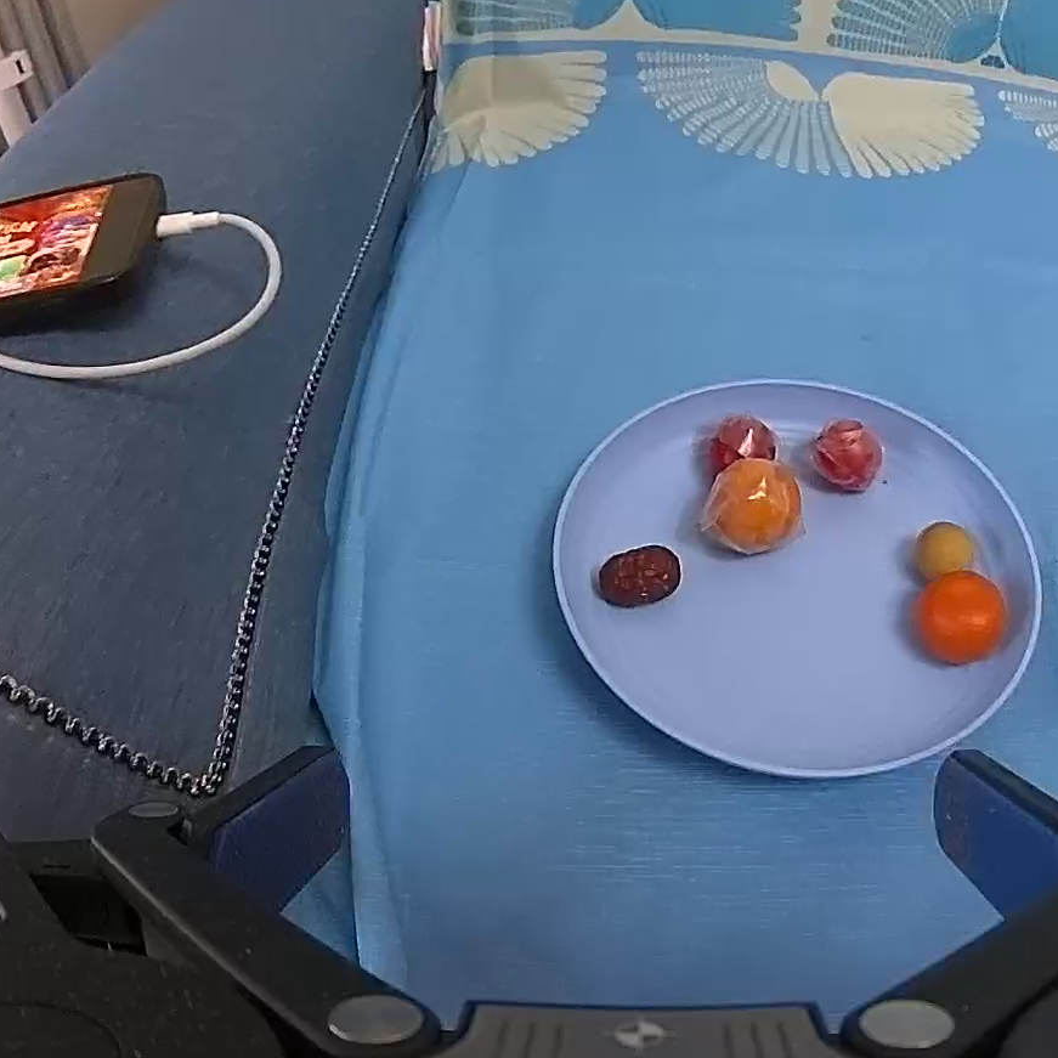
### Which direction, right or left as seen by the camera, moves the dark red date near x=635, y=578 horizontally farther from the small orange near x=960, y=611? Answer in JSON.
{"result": "left"}

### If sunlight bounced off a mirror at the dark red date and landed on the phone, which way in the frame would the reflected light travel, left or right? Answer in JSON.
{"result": "left"}

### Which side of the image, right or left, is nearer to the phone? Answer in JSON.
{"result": "left"}

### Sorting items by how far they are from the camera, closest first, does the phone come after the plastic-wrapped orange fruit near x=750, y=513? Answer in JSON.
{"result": "no"}

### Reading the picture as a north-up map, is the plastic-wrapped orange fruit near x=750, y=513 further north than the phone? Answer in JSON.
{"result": "no"}

